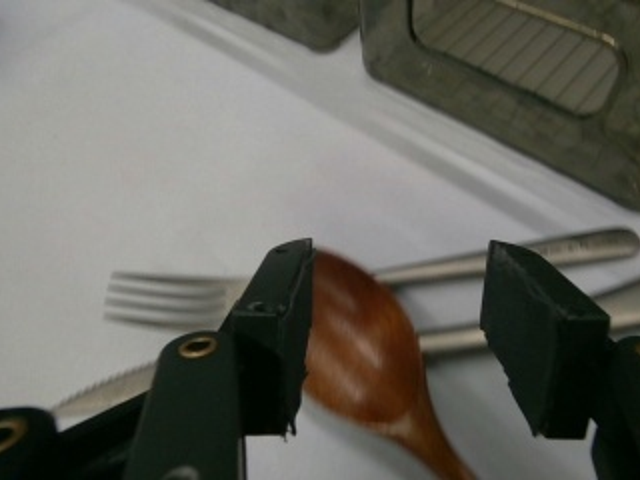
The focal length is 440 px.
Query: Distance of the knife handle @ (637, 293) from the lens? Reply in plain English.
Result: Depth: 14.0 cm.
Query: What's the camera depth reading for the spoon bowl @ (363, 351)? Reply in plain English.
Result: Its depth is about 13.4 cm.
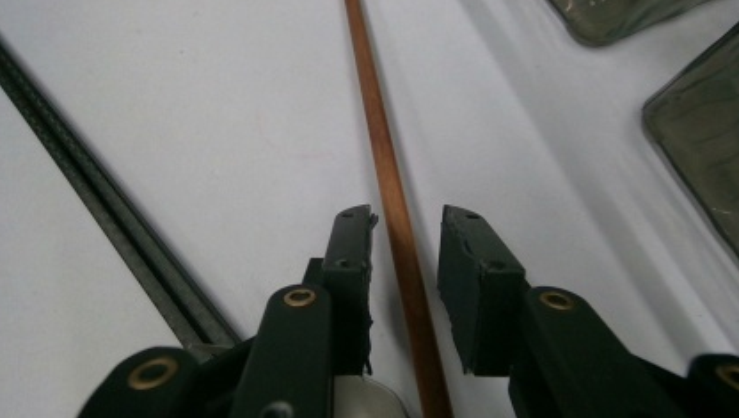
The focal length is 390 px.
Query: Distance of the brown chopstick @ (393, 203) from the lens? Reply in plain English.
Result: Depth: 12.6 cm.
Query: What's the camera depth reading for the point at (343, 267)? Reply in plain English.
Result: Its depth is about 7.3 cm.
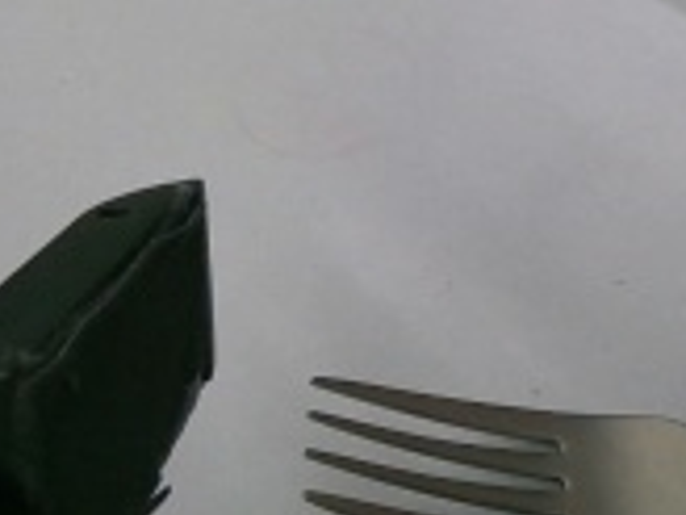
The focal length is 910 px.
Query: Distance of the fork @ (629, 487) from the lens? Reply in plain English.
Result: Depth: 13.2 cm.
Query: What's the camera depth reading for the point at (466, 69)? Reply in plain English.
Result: Its depth is about 19.0 cm.
